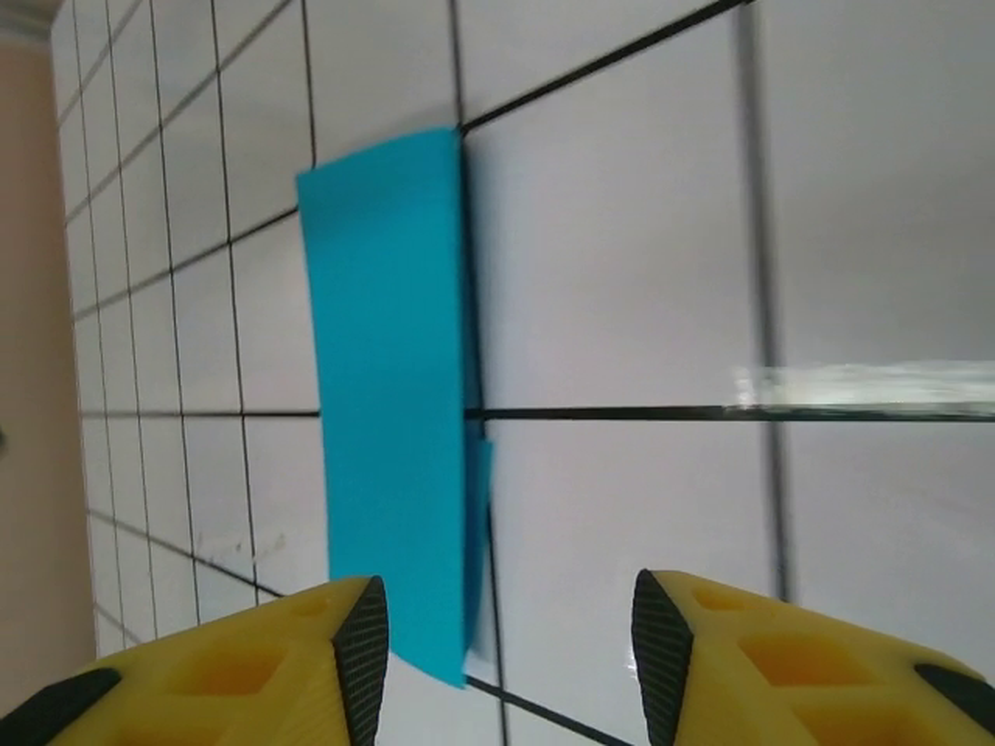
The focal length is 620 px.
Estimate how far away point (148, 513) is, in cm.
49.2
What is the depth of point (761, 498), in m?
0.149
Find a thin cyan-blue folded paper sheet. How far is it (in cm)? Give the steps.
Pixel: (389, 404)
Endpoints: (379, 145), (423, 670)
Apparent span = √((423 - 379)² + (670 - 145)²) = 527 px
Actual span ≈ 19.9 cm
Distance = focal length × actual span / apparent span = 620 × 19.9 / 527 = 23.4 cm
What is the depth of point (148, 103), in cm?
43.7
